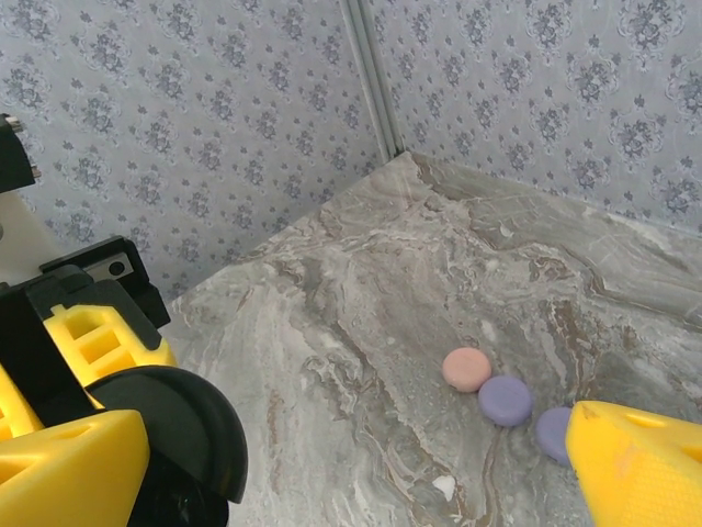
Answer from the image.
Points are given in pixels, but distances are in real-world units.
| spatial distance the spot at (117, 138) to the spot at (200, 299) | 10.9 inches |
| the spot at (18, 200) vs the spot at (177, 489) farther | the spot at (18, 200) |
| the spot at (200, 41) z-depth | 25.9 inches |
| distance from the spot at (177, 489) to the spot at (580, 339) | 17.6 inches |
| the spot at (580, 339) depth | 17.5 inches |
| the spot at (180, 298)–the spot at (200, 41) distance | 16.2 inches |
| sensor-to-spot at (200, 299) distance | 27.8 inches |
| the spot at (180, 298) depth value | 28.6 inches |
